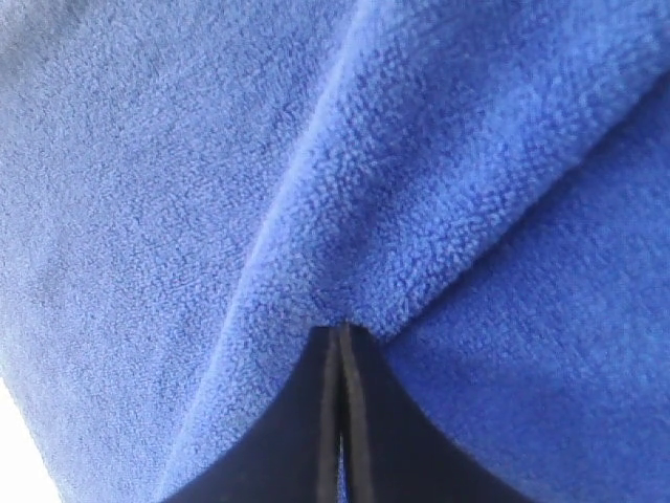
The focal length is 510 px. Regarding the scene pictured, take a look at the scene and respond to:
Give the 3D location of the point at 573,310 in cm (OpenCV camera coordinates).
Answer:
(4.6, 1.6, 10.1)

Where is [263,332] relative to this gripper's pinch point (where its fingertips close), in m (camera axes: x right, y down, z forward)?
(-0.019, -0.007, 0.005)

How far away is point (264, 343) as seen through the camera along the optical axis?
0.126m

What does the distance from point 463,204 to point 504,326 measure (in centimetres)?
2.7

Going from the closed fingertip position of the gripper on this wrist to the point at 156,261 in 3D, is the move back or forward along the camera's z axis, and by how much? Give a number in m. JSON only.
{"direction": "forward", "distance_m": 0.028}

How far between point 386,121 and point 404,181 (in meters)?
0.013

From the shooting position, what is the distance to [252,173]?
5.21 inches

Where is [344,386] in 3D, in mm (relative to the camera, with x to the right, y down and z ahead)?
(2, 28, 92)

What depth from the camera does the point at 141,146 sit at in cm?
14.6

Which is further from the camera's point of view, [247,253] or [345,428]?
[247,253]

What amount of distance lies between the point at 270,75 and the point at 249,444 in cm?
8.6

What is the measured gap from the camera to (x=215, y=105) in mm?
134

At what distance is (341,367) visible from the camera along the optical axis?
9.6cm

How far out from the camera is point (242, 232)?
0.447 ft

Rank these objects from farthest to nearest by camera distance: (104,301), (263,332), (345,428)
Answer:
(104,301) > (263,332) > (345,428)

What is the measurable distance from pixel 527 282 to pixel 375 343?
3.3cm

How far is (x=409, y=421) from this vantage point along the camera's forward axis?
0.257 feet

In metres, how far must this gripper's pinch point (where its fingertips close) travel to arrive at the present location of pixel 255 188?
0.049

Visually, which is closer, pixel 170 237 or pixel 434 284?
pixel 434 284

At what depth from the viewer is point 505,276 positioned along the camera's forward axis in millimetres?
104

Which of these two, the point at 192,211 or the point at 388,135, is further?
the point at 192,211

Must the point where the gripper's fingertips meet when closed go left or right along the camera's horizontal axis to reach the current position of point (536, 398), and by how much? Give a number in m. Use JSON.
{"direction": "right", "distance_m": 0.039}

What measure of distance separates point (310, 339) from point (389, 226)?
0.097 ft

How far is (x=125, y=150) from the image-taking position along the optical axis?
148 millimetres

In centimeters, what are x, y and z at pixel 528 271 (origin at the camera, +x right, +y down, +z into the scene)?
(3.9, 0.9, 10.3)

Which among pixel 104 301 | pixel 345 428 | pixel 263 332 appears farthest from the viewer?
pixel 104 301
